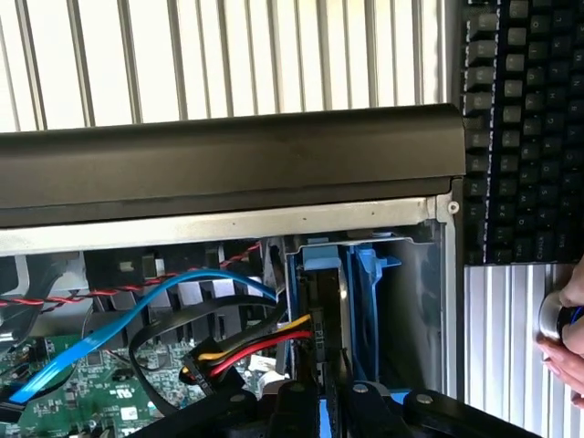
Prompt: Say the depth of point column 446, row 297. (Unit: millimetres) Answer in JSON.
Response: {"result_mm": 153}

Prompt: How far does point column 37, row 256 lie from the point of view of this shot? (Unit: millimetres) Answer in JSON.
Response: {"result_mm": 184}

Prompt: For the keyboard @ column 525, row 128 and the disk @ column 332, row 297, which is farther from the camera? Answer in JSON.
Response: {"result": "keyboard"}

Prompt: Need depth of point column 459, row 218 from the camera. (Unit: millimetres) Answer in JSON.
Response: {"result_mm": 147}

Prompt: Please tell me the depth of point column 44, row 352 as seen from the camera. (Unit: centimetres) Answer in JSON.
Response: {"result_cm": 29.9}

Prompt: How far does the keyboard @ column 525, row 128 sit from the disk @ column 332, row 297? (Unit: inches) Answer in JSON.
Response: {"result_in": 9.0}

